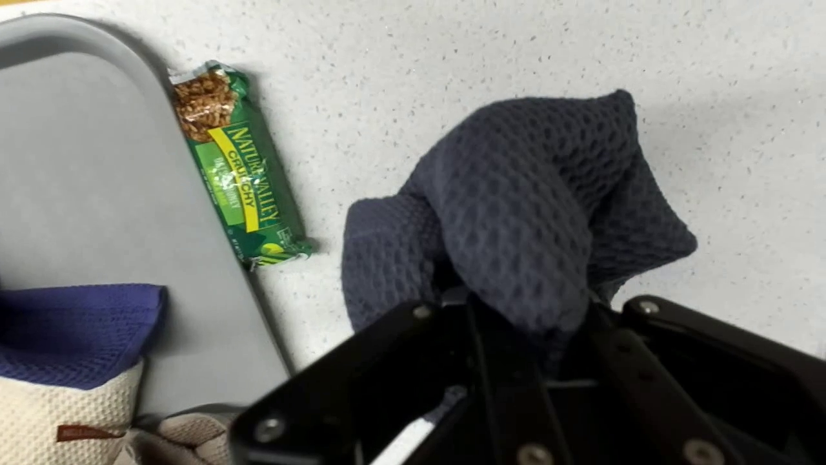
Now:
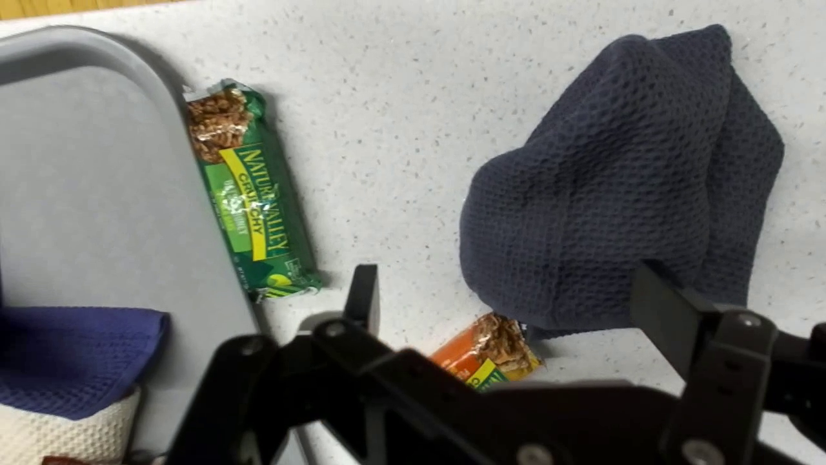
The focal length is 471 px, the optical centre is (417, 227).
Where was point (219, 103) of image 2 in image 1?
[204, 84]
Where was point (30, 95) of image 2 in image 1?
[11, 83]
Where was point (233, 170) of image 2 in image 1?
[222, 148]
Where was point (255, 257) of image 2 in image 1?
[249, 228]
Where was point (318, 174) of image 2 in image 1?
[302, 147]
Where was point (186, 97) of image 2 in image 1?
[172, 80]
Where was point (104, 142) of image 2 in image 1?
[91, 126]
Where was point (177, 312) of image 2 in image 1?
[174, 285]
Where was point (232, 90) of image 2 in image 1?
[216, 71]
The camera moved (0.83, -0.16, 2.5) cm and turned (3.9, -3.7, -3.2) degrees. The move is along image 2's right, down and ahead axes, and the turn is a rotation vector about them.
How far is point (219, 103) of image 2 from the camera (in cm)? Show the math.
In image 1: (204, 84)
Lens distortion: small
Without the rotation = (204, 84) rotated by (-3.9, 3.7, 3.2) degrees = (250, 111)
Disparity in x = 250 − 219 = 31 px
Pixels from centre = 250 − 417 = -167 px
Depth = (focal length × move right − pixels from centre × move ahead) ÷ disparity = (471 × 0.83 − (-167) × 2.5) ÷ 31 = (390.93 − (-417.5)) ÷ 31 = 808.43 ÷ 31 = 26.1 cm
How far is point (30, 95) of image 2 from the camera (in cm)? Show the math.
In image 1: (11, 83)
Lens distortion: small
Without the rotation = (11, 83) rotated by (-3.9, 3.7, 3.2) degrees = (75, 104)
Disparity in x = 75 − 30 = 45 px
Pixels from centre = 75 − 417 = -342 px
Depth = (focal length × move right − pixels from centre × move ahead) ÷ disparity = (471 × 0.83 − (-342) × 2.5) ÷ 45 = (390.93 − (-855)) ÷ 45 = 1245.93 ÷ 45 = 27.7 cm
